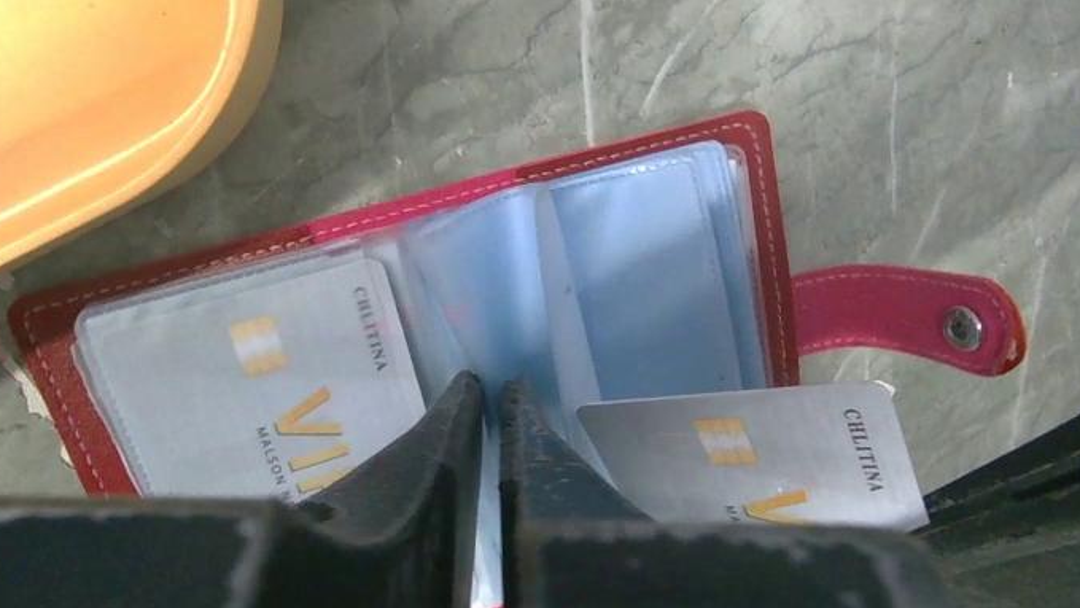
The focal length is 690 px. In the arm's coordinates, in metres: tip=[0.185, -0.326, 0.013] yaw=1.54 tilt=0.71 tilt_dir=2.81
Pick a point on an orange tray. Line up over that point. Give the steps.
Orange tray: pixel (40, 81)
Going straight down, the gripper lands at: (486, 378)
Gap right in the image: about -0.080 m
Gap up in the image: about 0.062 m
Image right, in the arm's axes = (cos(yaw), sin(yaw)) = (cos(1.54), sin(1.54)) = (0.031, 1.000)
Image up, in the arm's axes = (-sin(yaw), cos(yaw)) = (-1.000, 0.031)
Move = gap right * image right + gap up * image up = -0.080 * (0.031, 1.000) + 0.062 * (-1.000, 0.031) = (-0.064, -0.078) m
Target = tip + move = (0.185, -0.326) + (-0.064, -0.078) = (0.121, -0.404) m
Distance to move = sqrt((-0.064)^2 + (-0.078)^2) = 0.101 m
Lined up already (within 0.02 m)? 0.101 >= 0.02, so no
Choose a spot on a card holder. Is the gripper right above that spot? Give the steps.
Card holder: pixel (775, 241)
Going straight down, the gripper lands at: (486, 378)
Gap right in the image: about 0.067 m
Gap up in the image: about 0.030 m
Image right, in the arm's axes = (cos(yaw), sin(yaw)) = (cos(1.54), sin(1.54)) = (0.031, 1.000)
Image up, in the arm's axes = (-sin(yaw), cos(yaw)) = (-1.000, 0.031)
Move = gap right * image right + gap up * image up = 0.067 * (0.031, 1.000) + 0.030 * (-1.000, 0.031) = (-0.028, 0.068) m
Target = tip + move = (0.185, -0.326) + (-0.028, 0.068) = (0.157, -0.258) m
Distance to move = sqrt((-0.028)^2 + 0.068^2) = 0.074 m
Lined up (within 0.02 m)? 0.074 >= 0.02, so no
